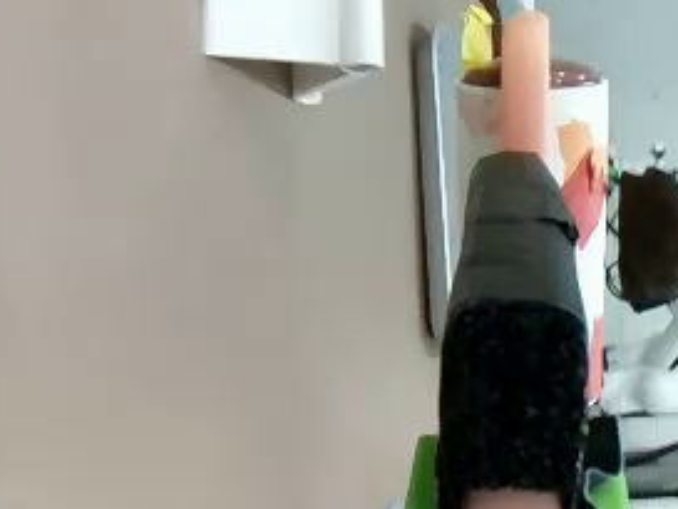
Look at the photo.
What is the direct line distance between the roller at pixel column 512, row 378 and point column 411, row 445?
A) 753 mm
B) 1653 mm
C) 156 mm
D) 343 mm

A

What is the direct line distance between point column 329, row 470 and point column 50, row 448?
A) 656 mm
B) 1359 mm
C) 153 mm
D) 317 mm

D

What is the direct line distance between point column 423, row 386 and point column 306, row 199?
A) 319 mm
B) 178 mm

A

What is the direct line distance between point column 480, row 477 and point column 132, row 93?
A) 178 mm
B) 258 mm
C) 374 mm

C

